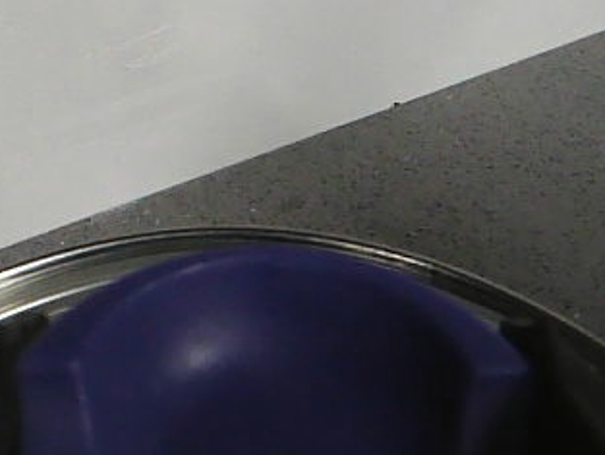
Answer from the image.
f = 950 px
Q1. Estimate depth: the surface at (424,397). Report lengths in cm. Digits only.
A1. 11.2

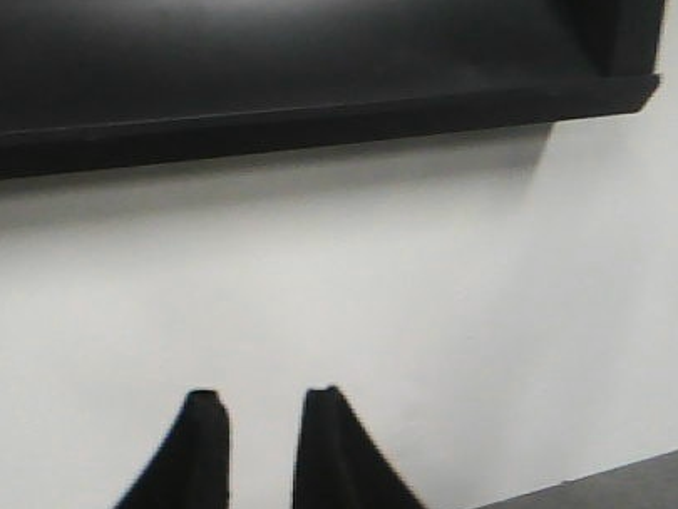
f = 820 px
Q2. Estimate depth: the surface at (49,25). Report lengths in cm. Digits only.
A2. 34.7

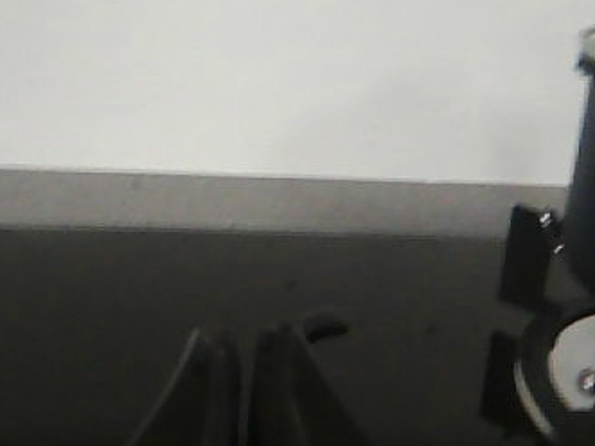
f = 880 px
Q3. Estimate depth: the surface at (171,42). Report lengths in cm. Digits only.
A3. 53.7

